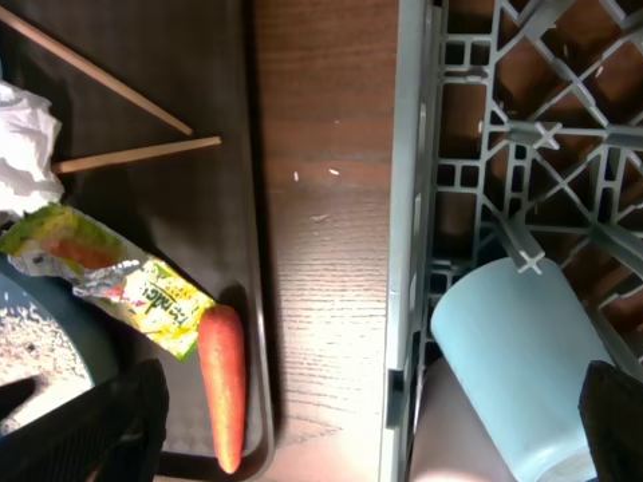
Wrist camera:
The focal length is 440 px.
In a Cartesian frame with y pointing up over the image, would subtracting the y of the carrot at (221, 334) from the y of the tissue give a negative or positive number?
Answer:
positive
To give the carrot more sideways clearance from the tissue, which way should the carrot be slid in the image, right or left?
Answer:
right
With x counting up from the image's left edge, would assigning the carrot's x to the tissue by mistake give an x that is too small or too large?
Answer:
too large
To put the brown tray at (174, 201) dead centre, is aiming the camera a bit more to the right the correct fix?
Answer:
no
